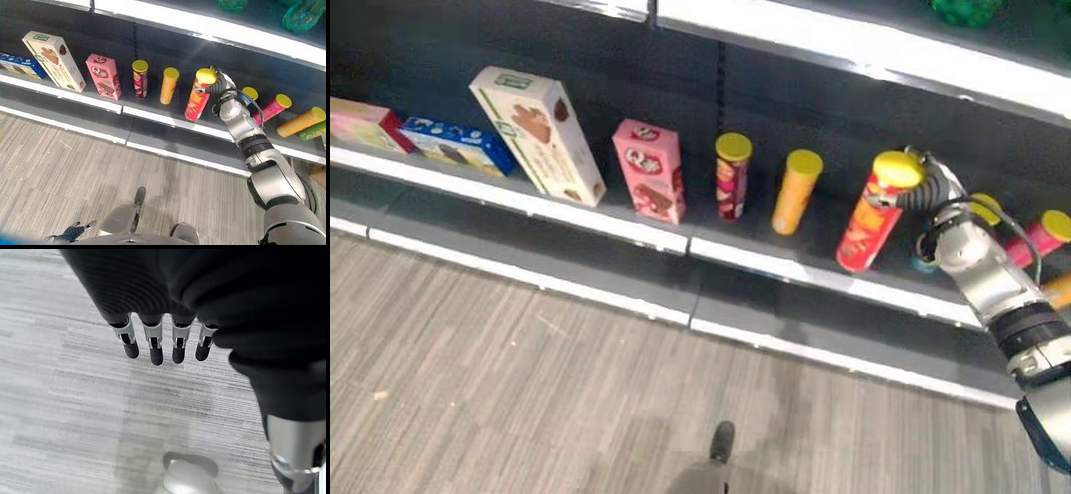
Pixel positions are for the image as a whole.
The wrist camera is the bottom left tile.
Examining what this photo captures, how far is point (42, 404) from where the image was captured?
472mm

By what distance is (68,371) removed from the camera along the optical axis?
49.3 centimetres

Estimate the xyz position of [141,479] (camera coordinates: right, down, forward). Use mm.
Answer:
(-69, 271, 438)

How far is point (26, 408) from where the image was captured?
1.537ft

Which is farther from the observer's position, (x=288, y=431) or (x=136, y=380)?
(x=136, y=380)

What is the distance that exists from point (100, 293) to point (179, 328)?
0.080 meters

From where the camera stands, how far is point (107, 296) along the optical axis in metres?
0.077

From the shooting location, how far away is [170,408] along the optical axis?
0.479m

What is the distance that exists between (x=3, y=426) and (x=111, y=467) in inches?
13.29

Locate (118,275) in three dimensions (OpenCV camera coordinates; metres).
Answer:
(-0.020, -0.043, 0.066)

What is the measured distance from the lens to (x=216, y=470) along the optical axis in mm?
446

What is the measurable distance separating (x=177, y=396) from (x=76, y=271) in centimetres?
43.6

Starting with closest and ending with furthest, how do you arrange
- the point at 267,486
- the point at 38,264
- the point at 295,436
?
the point at 295,436 → the point at 267,486 → the point at 38,264

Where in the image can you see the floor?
(61,402)

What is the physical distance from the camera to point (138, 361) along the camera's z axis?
50.6 centimetres

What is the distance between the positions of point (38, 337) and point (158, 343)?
0.539 meters

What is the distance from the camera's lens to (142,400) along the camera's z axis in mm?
482

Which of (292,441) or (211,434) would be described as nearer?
(292,441)
